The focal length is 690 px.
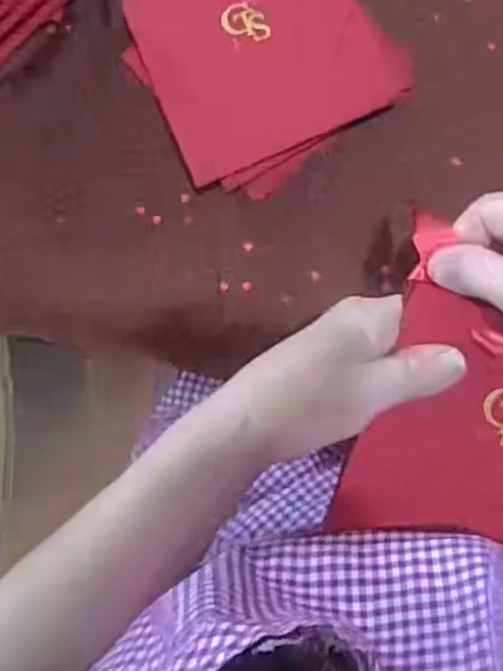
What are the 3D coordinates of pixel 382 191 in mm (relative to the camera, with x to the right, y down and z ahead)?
(84, -92, 422)

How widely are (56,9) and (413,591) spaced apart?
1.360 feet

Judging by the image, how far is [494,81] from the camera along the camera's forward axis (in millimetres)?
416

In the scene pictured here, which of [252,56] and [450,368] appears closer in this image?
[450,368]

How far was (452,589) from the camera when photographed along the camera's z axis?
1.012ft

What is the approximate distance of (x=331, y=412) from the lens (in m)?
0.32

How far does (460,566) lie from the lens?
31.4 cm

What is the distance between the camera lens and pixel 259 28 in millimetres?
419

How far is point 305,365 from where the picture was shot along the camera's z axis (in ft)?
1.06

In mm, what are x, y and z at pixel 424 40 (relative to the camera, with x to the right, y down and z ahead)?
(112, -193, 415)

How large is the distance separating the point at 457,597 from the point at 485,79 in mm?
305

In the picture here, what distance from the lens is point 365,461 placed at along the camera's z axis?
35.4cm

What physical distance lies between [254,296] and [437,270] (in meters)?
0.15

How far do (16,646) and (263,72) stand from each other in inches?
12.93

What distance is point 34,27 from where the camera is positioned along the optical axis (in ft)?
1.51

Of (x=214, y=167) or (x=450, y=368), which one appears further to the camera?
(x=214, y=167)

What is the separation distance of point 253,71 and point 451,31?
0.438 ft

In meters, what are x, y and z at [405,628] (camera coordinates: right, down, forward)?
(0.066, 0.119, 0.305)

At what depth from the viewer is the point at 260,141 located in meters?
0.43
